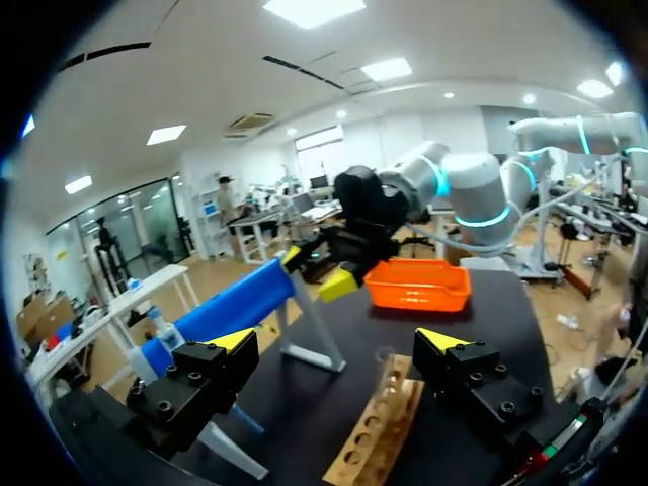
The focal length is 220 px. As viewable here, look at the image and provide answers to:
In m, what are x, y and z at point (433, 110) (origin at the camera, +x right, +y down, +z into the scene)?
(2.330, -3.351, 3.833)

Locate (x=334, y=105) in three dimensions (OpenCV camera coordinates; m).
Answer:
(0.002, -2.832, 3.419)

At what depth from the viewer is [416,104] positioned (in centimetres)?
369.9

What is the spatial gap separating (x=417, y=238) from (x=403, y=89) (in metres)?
2.71

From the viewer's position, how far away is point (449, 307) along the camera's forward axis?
505 millimetres

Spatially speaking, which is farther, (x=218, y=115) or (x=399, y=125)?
(x=399, y=125)

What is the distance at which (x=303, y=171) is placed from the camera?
20.119 feet

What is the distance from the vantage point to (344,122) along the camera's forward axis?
4855 mm

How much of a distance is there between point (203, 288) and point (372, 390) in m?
3.27

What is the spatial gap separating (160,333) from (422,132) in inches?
216.09

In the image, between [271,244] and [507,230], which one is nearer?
[507,230]

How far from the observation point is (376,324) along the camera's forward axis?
0.54m

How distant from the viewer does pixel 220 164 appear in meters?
4.14

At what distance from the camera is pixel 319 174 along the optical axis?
19.448 feet

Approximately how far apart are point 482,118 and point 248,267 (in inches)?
231.51

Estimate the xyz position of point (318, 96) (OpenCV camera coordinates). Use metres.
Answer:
(-0.281, -2.738, 3.017)

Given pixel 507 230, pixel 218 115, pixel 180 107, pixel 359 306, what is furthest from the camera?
pixel 218 115

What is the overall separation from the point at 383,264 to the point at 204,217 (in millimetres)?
4158

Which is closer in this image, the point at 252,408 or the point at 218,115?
the point at 252,408

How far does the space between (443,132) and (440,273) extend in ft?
16.22

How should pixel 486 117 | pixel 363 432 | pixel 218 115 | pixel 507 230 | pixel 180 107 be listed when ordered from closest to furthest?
pixel 363 432, pixel 507 230, pixel 180 107, pixel 218 115, pixel 486 117

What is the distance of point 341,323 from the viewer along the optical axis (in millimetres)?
572

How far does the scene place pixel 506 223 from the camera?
0.867 ft
